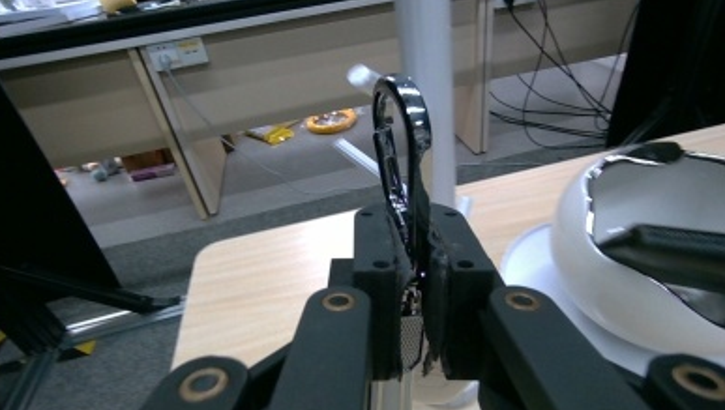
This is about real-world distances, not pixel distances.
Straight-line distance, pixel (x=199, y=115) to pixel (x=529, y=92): 1.65 m.
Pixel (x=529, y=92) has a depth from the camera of 2.15 m.
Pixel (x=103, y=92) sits 1.34 m from the camera.
